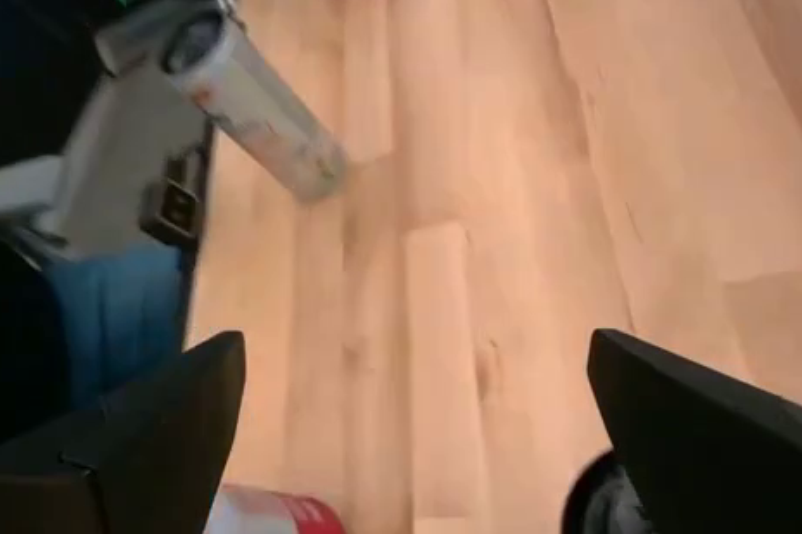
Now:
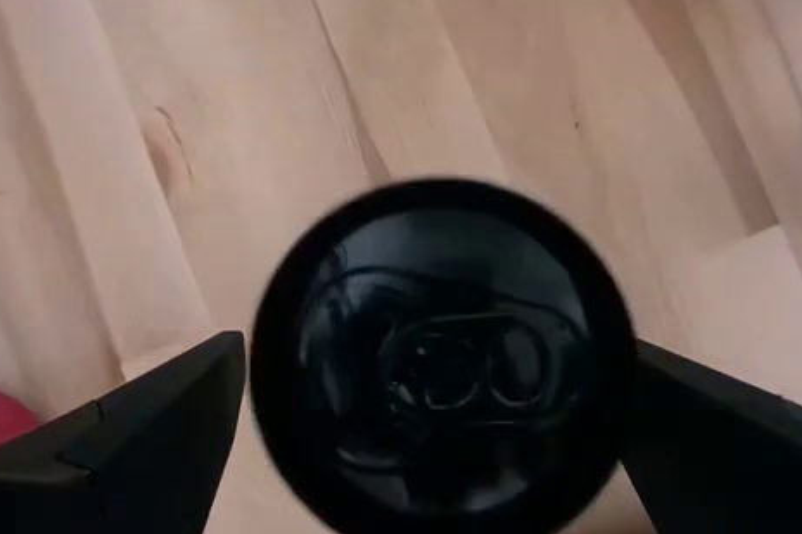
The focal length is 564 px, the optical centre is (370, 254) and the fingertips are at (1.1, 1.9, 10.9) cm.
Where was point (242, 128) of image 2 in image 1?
[548, 368]
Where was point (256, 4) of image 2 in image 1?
[577, 282]
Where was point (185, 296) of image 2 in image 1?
[474, 480]
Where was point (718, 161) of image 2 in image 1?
out of view
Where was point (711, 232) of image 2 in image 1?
out of view
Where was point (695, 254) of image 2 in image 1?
out of view
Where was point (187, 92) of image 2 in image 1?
[515, 335]
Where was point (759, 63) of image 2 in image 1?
out of view
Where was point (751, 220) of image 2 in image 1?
out of view
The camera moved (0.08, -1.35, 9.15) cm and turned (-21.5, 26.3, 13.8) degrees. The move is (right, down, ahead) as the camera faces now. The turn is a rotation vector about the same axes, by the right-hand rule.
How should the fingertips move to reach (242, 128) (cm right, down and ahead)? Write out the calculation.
In image 1: (548, 368)
Lens distortion: small
With the camera's turn undone = (548, 368) rotated by (21.5, -26.3, -13.8) degrees = (278, 139)
Shift in x = 278 - 242 = 36 px
Pixels from centre = 278 - 370 = -92 px
Depth = (focal length · move right - pixels from centre · move ahead) / shift = (564 · 0.08 - (-92) · 9.15) / 36 = (45.12 - (-841.8)) / 36 = 886.92 / 36 = 24.6 cm
Right of the camera = (x - centre x) · depth / focal length = (242 - 370) · 24.6 / 564 = -5.6 cm
Down from the camera = (y - centre y) · depth / focal length = (128 - 254) · 24.6 / 564 = -5.5 cm
From the fingertips = (right, down, depth) - fingertips = (-5.6, -5.5, 24.6) - (1.1, 1.9, 10.9) = (-6.7, -7.4, 13.7) cm
Between the fingers? no
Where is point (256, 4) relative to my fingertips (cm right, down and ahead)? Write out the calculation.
In image 1: (577, 282)
Lens distortion: too large to triangulate
Depth by eye ≈ 24.2 cm
Right of the camera = (x - centre x) · depth / focal length = (256 - 370) · 24.2 / 564 = -4.9 cm
Down from the camera = (y - centre y) · depth / focal length = (4 - 254) · 24.2 / 564 = -10.7 cm
From the fingertips = (right, down, depth) - fingertips = (-4.9, -10.7, 24.2) - (1.1, 1.9, 10.9) = (-6.0, -12.6, 13.3) cm
Between the fingers? no
